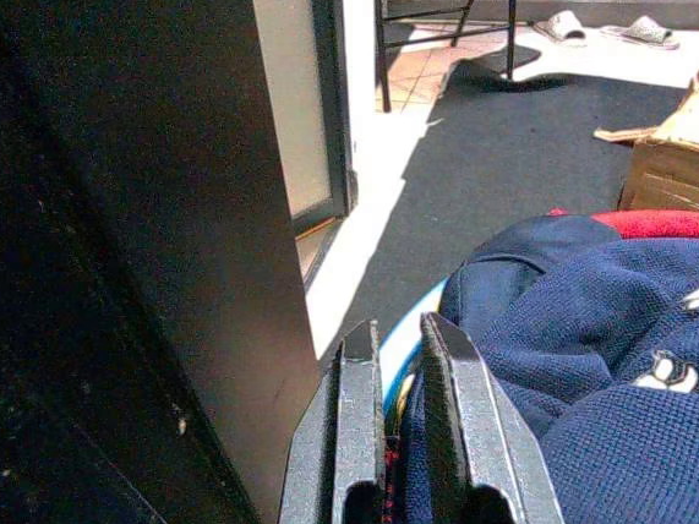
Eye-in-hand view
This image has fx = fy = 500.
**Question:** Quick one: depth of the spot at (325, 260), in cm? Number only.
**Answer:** 99.2

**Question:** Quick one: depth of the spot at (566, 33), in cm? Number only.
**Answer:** 173.0

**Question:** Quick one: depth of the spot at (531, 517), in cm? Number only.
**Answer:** 6.4

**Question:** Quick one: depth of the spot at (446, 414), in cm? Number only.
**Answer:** 7.9

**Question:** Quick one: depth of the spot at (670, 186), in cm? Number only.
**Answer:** 92.1

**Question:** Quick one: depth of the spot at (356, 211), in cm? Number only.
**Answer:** 110.3

